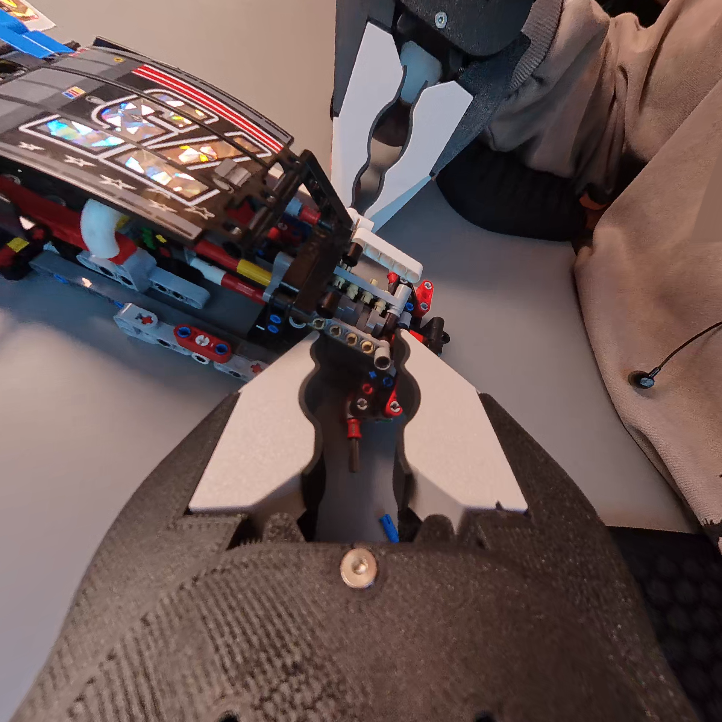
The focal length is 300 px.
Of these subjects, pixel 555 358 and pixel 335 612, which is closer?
pixel 335 612

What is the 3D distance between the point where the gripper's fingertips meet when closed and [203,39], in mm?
279

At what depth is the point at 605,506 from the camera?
19.5 cm

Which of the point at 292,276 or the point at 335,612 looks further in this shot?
the point at 292,276

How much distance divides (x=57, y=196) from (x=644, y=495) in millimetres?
351

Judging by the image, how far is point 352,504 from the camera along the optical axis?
14.1 centimetres

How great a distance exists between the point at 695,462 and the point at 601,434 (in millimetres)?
54

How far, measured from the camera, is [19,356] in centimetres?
11.9

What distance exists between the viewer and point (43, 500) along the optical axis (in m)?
0.105

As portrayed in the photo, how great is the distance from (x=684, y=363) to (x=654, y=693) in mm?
266

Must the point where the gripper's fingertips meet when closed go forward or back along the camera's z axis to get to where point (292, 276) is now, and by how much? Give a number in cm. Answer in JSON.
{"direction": "back", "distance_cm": 3.9}

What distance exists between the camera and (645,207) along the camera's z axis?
0.840 feet

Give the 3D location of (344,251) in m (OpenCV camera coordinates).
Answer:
(-0.007, -0.049, 0.135)

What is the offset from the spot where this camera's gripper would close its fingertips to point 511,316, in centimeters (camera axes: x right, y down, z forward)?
(11.9, -2.0, 8.6)

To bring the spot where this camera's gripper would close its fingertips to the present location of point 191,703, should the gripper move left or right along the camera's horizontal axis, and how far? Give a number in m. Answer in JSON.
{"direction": "left", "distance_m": 0.021}

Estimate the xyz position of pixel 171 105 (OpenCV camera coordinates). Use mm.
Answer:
(-63, -85, 101)

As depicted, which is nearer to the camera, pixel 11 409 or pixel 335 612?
pixel 335 612

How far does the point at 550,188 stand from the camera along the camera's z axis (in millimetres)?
306

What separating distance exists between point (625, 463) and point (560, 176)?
0.950 feet

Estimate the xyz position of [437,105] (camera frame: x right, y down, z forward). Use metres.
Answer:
(0.040, -0.135, 0.160)

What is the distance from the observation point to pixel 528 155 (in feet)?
0.967

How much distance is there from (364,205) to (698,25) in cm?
29.8

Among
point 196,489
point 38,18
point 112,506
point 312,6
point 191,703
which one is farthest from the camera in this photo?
point 312,6

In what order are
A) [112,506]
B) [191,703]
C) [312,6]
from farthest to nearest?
[312,6], [112,506], [191,703]

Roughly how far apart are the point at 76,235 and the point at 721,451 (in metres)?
0.358

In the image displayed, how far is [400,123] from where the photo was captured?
8.04 inches

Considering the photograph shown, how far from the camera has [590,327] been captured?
0.266m
